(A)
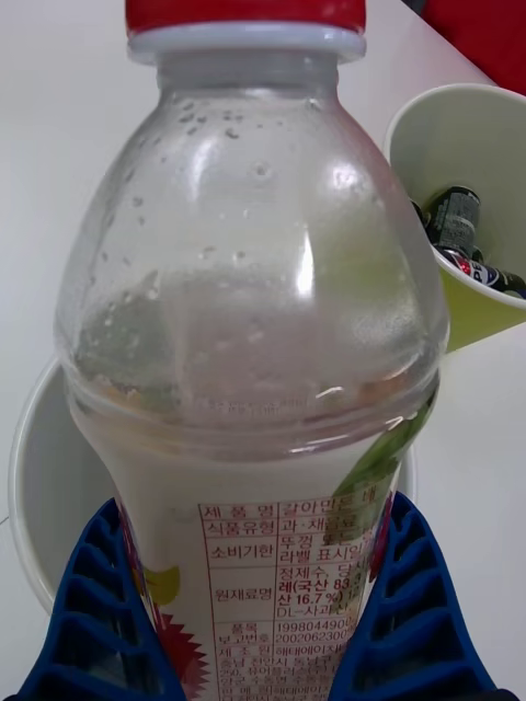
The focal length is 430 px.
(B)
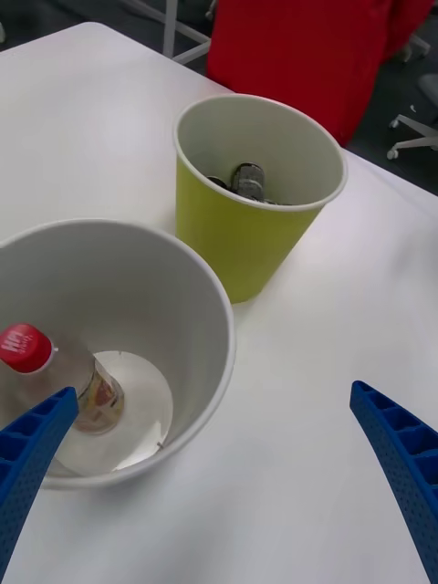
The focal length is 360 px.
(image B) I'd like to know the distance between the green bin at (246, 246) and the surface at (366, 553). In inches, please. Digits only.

15.0

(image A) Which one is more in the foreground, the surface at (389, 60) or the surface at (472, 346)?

surface at (472, 346)

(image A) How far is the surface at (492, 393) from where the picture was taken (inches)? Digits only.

20.5

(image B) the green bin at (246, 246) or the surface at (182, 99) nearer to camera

green bin at (246, 246)

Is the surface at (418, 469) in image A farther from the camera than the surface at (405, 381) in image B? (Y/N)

N.

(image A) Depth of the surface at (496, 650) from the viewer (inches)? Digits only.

16.7

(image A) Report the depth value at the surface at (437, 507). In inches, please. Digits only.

18.2

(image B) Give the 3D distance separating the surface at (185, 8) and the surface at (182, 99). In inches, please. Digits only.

116.4

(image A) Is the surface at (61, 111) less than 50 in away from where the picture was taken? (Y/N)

Y.

